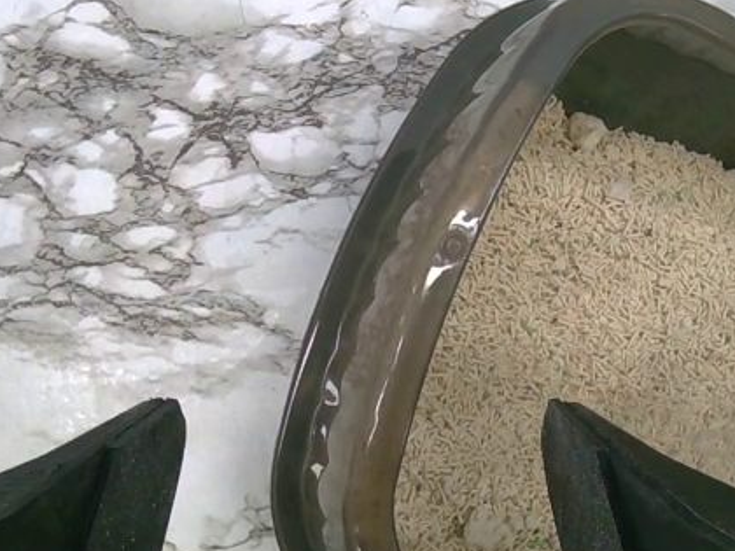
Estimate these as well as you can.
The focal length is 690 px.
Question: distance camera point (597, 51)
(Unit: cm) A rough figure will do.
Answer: 25

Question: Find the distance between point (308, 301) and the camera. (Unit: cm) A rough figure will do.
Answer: 30

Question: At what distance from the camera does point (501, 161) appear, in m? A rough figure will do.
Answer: 0.20

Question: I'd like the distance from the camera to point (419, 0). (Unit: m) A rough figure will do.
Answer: 0.33

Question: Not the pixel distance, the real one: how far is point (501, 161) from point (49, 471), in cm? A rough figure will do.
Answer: 15

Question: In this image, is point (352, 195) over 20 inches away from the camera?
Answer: no

